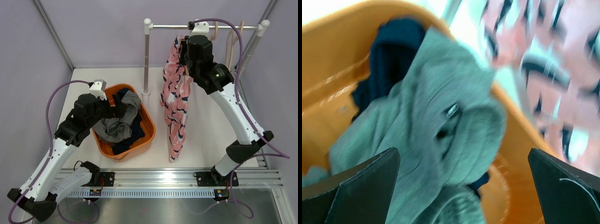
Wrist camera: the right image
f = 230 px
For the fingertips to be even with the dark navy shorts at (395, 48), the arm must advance 174 mm.
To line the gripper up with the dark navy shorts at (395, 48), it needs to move 91 mm to the left.
